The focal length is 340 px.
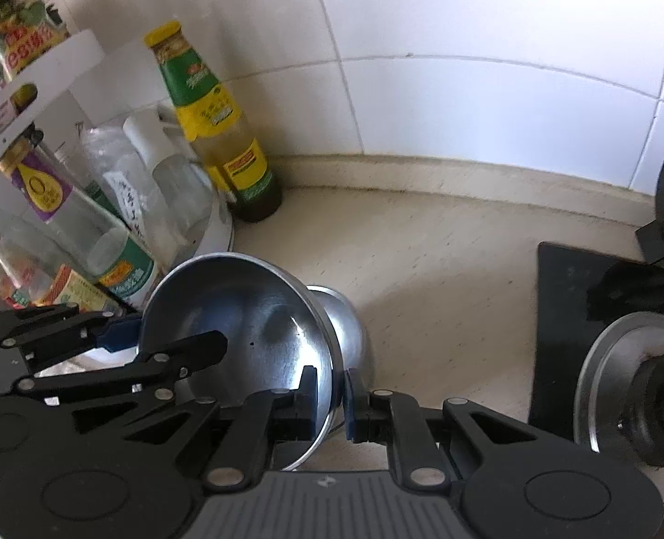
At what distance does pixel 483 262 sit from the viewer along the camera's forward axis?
0.33 m

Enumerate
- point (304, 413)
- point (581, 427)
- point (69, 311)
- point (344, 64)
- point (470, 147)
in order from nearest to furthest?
point (304, 413)
point (69, 311)
point (581, 427)
point (344, 64)
point (470, 147)

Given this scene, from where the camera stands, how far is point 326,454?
259 mm

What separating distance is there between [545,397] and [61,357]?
1.108 ft

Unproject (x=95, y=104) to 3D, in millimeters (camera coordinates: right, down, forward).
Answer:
(-375, -276, 413)

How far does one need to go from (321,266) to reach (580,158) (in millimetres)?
315

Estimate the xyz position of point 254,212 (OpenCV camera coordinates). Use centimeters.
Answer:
(-9.7, -7.2, 42.3)

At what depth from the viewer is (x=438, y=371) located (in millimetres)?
278

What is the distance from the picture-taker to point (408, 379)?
0.28 meters

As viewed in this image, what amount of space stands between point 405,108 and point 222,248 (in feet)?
0.84

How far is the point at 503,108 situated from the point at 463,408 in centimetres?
31.2

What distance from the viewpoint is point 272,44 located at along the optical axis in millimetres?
298

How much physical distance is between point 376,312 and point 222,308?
18.1 centimetres

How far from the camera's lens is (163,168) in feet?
1.26

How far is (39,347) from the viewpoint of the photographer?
0.383 ft

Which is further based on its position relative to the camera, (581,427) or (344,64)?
(344,64)

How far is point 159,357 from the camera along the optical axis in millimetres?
129

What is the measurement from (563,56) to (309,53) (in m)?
0.24

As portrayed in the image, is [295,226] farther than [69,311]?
Yes

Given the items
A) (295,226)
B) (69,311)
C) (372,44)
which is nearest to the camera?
(69,311)

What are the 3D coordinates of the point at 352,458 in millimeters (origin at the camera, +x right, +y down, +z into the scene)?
(18, 154, 252)

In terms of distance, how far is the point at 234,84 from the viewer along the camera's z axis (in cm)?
35.3

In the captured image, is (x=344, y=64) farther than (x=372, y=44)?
Yes
